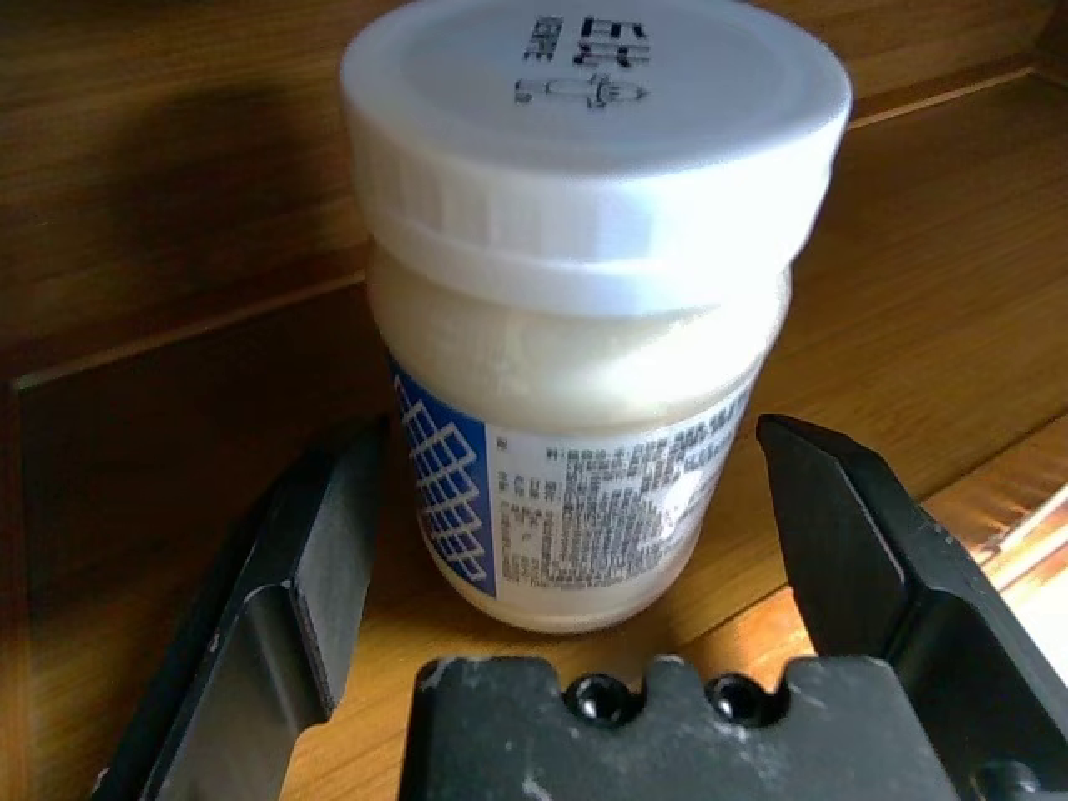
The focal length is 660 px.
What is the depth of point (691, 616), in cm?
12.2
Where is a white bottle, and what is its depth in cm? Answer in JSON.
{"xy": [591, 179], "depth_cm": 5.5}
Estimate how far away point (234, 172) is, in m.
0.147
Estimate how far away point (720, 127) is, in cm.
6.1
